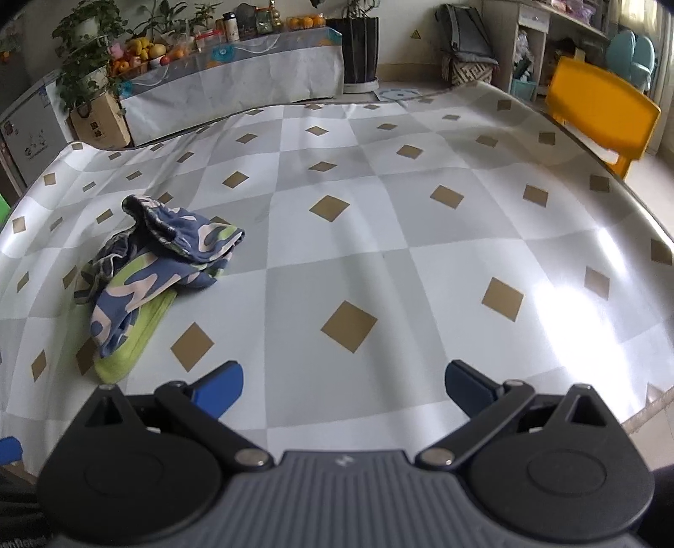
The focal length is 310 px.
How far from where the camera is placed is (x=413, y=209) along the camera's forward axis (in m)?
0.416

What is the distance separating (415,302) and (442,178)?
255 mm

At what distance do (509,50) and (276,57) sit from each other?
1365 millimetres

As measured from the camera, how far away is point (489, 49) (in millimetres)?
1374

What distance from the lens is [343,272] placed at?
0.354 metres

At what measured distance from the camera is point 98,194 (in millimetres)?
600

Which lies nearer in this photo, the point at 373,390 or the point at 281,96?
the point at 373,390

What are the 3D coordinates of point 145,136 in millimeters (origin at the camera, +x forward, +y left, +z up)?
(1342, 1114, 863)

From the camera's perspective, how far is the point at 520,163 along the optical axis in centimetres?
49.6

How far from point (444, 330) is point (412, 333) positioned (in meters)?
0.033

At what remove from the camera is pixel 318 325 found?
314mm

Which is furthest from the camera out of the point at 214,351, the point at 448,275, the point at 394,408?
the point at 448,275

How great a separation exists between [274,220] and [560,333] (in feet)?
1.271

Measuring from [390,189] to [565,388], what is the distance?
356 mm

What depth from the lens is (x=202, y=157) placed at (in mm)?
647

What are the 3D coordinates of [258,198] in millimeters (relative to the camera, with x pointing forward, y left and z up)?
(475, 138, 146)

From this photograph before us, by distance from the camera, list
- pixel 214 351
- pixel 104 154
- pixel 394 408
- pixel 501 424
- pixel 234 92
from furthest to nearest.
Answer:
pixel 234 92 > pixel 104 154 > pixel 214 351 > pixel 394 408 > pixel 501 424

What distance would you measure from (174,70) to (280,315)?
1651 mm

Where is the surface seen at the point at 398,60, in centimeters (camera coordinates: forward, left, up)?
(161.4, -35.0, 148.5)

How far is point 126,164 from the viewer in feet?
2.372

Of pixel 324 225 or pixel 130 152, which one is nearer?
pixel 324 225

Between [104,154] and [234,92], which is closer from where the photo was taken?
[104,154]

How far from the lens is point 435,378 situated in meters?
0.269
